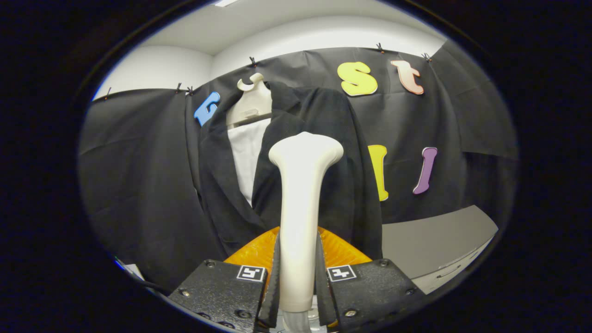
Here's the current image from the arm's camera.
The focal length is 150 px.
(1) For this image, determine the depth of the white shirt panel at (245,152). In cm, please. Digits only.
Solution: 29.0
(2) For this image, determine the depth of the white steamer at (303,203). In cm, please. Digits only.
Solution: 12.4
(3) For this image, determine the depth of the white dress form at (252,99). In cm, please. Digits only.
Solution: 30.0
(4) For this image, determine the depth of the black jacket at (338,123). In cm, please. Digits only.
Solution: 25.5
(5) For this image, determine the depth of the spot at (243,125). In cm, please. Digits only.
Solution: 30.3
(6) For this image, determine the depth of the spot at (192,192). In cm, please. Digits only.
Solution: 82.4
(7) How far does the spot at (278,88) lie from the point of view of this shot? In cm, please. Digits only.
Solution: 27.6
